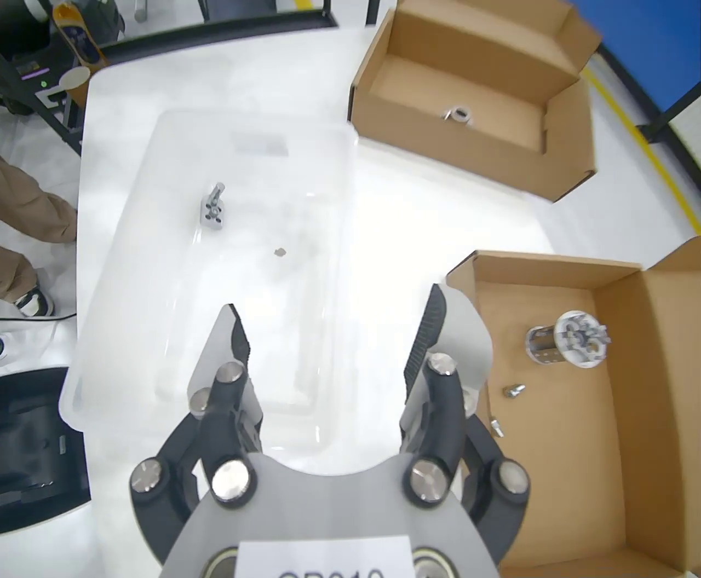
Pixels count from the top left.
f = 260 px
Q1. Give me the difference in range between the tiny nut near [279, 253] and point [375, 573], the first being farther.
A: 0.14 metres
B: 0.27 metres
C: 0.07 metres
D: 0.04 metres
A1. B: 0.27 metres

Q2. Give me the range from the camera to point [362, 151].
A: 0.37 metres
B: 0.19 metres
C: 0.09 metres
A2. A: 0.37 metres

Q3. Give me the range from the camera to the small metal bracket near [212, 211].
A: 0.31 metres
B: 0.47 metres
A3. A: 0.31 metres

